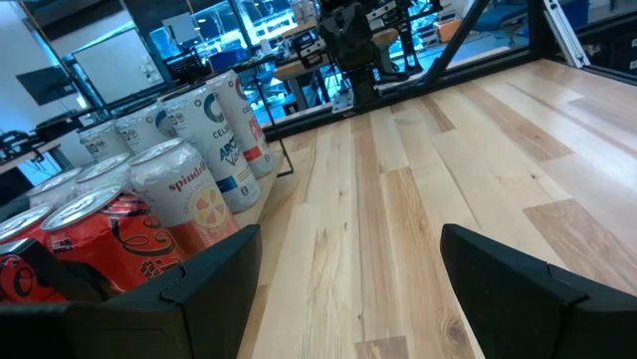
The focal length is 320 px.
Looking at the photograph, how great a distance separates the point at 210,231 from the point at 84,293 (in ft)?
0.387

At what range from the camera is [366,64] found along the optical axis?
65.5 centimetres

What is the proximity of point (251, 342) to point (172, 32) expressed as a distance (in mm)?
3556

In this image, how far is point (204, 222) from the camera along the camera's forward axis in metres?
0.303

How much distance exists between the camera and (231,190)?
392 millimetres

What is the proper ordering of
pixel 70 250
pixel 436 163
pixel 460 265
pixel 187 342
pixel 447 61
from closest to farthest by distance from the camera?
pixel 187 342
pixel 460 265
pixel 70 250
pixel 436 163
pixel 447 61

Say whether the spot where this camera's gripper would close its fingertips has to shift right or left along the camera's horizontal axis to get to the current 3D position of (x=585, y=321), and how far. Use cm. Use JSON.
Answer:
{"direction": "right", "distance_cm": 3.6}

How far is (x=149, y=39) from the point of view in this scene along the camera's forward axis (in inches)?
126.75

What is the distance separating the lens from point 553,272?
70 millimetres

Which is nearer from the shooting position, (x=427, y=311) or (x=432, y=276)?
(x=427, y=311)

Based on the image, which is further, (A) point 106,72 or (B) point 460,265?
(A) point 106,72

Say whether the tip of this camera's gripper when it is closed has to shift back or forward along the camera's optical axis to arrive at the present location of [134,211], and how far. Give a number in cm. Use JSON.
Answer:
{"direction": "forward", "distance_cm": 11.2}

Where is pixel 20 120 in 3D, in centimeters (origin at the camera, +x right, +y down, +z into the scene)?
(-290.3, -60.2, 308.0)

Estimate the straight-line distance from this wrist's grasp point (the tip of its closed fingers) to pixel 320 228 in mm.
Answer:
289

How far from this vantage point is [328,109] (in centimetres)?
75.0

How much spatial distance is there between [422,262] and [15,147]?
2729 mm

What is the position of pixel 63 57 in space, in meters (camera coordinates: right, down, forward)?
(-2.675, -1.297, 3.306)

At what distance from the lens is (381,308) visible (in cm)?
27.0

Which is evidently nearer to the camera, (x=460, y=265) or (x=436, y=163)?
(x=460, y=265)

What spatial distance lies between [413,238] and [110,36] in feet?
12.893

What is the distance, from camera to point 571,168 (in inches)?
13.12

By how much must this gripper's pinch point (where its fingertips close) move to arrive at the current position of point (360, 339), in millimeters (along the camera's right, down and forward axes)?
(21, 104, 143)

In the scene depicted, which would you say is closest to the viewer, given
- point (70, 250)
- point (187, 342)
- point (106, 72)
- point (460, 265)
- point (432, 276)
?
point (187, 342)

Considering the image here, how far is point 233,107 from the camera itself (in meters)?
0.407

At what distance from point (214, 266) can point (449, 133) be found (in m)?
0.480

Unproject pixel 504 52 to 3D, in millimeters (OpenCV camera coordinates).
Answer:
(384, -273, 670)

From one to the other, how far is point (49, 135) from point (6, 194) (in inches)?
17.59
